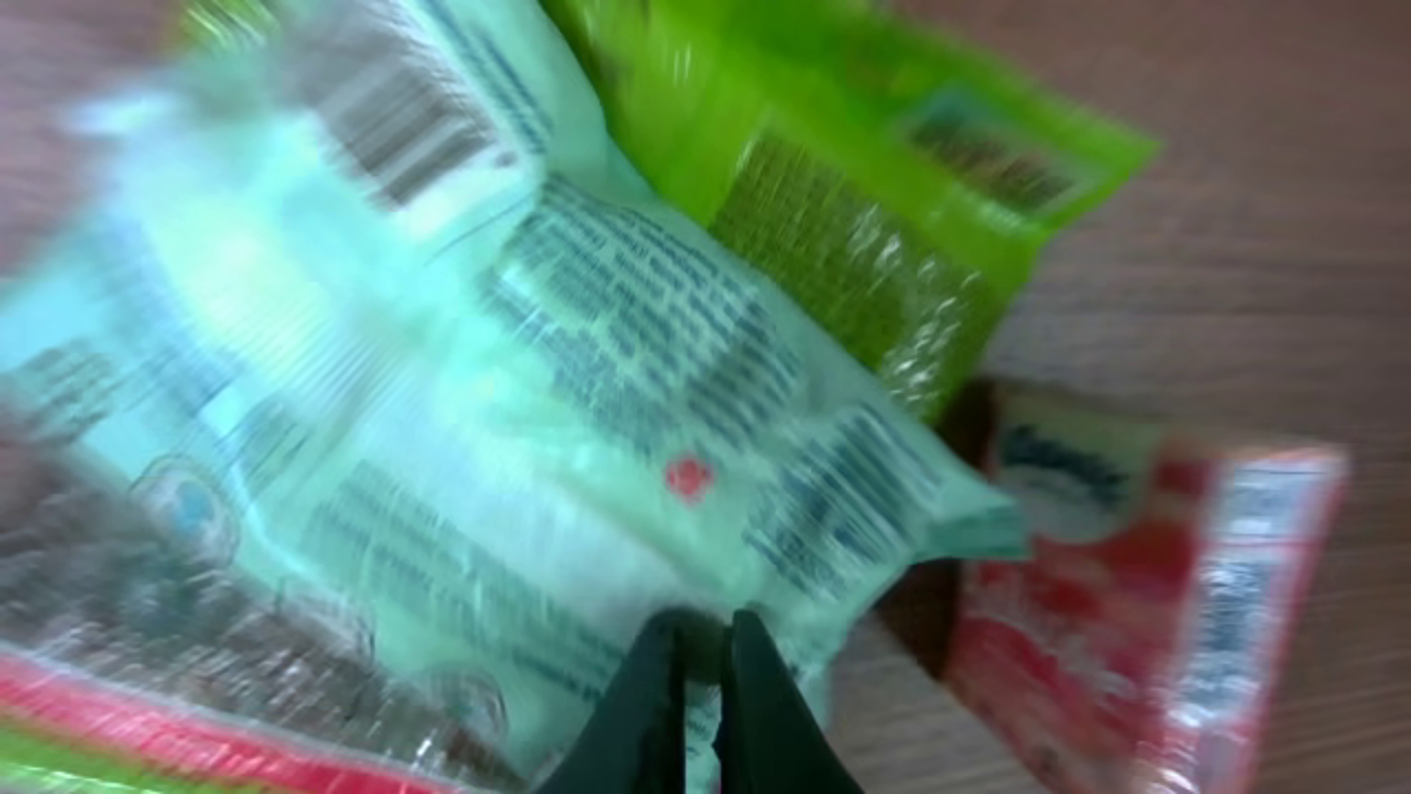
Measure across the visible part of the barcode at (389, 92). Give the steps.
True size ≈ 1.8 cm
Opposite edges: (332, 137), (436, 56)
Size in pixels = √((436 − 332)² + (137 − 56)²) = 132 px
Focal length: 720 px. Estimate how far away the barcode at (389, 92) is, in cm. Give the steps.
Depth = focal length × true size / size in pixels = 720 × 1.8 / 132 = 9.8 cm
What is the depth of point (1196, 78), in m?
0.153
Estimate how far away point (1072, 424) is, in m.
0.130
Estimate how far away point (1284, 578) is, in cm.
11.3
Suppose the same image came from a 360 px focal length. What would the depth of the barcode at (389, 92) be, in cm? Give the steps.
Depth = focal length × true size / size in pixels = 360 × 1.8 / 132 = 4.9 cm
